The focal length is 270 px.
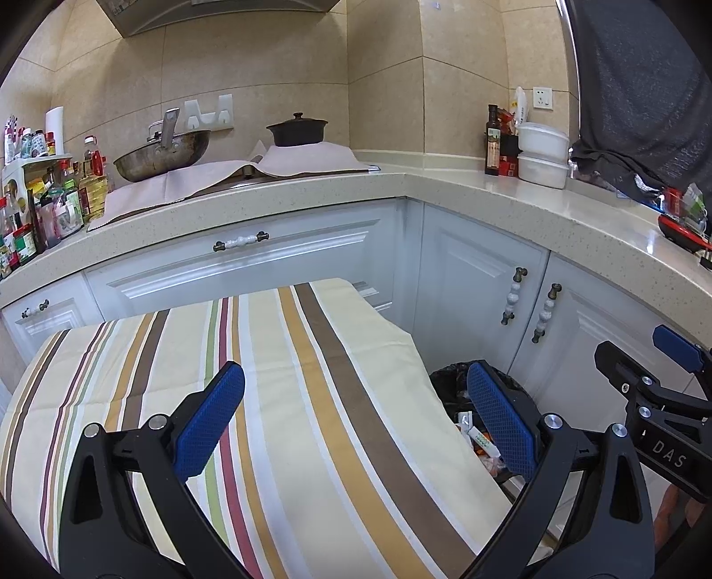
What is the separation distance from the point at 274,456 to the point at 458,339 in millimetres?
534

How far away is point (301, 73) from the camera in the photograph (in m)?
0.849

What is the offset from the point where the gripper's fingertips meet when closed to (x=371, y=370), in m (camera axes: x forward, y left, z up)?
(0.188, -0.018, -0.064)

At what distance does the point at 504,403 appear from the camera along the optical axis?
0.078 m

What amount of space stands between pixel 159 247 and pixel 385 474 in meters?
0.547

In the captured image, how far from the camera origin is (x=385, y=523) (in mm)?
161

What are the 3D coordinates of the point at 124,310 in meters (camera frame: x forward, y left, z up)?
(0.453, 0.524, -0.051)

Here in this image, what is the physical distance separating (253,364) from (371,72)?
1.021 meters

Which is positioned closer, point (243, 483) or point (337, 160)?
point (243, 483)

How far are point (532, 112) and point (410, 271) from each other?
77.3 cm

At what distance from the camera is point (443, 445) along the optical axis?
8.86 inches

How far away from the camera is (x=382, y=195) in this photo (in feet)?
2.033

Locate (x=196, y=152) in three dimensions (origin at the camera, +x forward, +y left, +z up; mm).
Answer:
(592, 439, 369)

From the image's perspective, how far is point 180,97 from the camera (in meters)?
0.676

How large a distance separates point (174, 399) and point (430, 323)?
0.634 meters

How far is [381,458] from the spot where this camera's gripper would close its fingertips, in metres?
0.152

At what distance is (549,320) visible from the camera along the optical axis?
39.6 cm

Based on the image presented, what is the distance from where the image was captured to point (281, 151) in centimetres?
66.4

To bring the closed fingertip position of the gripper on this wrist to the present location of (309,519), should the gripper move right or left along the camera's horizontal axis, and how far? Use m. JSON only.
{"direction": "left", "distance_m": 0.039}

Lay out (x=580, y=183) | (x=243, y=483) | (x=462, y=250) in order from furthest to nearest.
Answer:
(x=580, y=183) > (x=462, y=250) > (x=243, y=483)

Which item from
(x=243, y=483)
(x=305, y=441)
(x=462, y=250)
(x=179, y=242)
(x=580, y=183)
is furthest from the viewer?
(x=580, y=183)

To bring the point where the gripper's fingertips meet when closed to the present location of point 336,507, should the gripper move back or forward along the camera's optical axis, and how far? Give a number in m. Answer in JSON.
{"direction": "forward", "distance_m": 0.044}

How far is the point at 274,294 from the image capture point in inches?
19.12

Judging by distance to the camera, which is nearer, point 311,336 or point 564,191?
point 311,336

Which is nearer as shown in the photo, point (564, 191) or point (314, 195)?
point (314, 195)

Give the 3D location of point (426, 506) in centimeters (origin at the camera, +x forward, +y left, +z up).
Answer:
(17.1, -5.9, -18.3)

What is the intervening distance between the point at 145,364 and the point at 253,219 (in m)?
0.349
